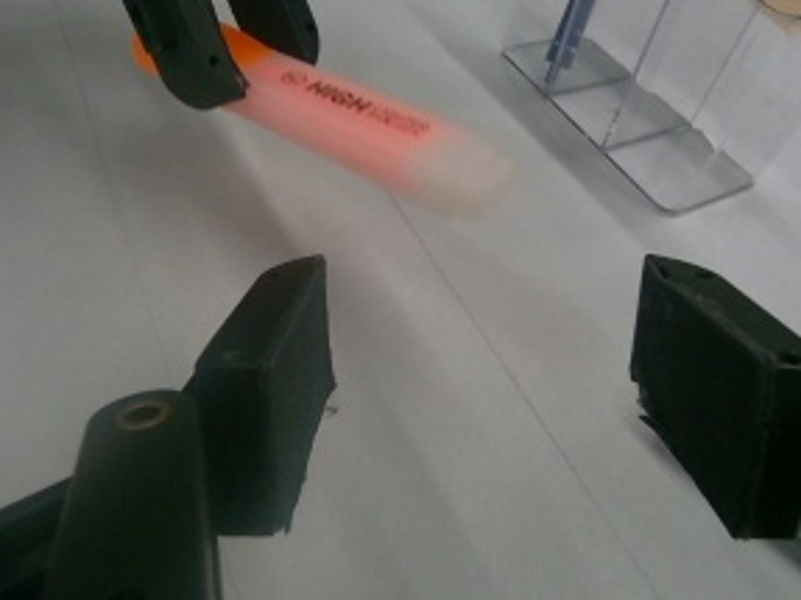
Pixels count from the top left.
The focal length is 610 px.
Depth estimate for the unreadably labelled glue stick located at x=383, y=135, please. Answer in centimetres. The camera is 15.0 cm from the unreadably labelled glue stick located at x=383, y=135.
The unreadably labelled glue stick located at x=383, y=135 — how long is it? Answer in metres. Looks like 0.075 m.
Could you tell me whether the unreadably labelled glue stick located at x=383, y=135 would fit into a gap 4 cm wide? Yes
